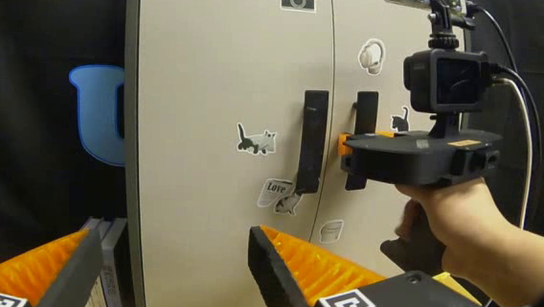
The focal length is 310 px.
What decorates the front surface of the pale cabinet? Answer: The front of the cabinet is decorated with several stickers, including some that depict cats.
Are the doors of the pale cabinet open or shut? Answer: They appear shut.
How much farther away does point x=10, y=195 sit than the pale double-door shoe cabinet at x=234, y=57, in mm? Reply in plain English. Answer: Around 326 millimetres, I think.
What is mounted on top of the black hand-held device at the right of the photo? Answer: A small black camera is mounted on top of the device.
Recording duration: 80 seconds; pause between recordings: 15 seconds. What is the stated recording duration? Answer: The stated recording duration is 80 seconds.
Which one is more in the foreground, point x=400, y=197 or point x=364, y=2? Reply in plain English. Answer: Point x=364, y=2 is nearer.
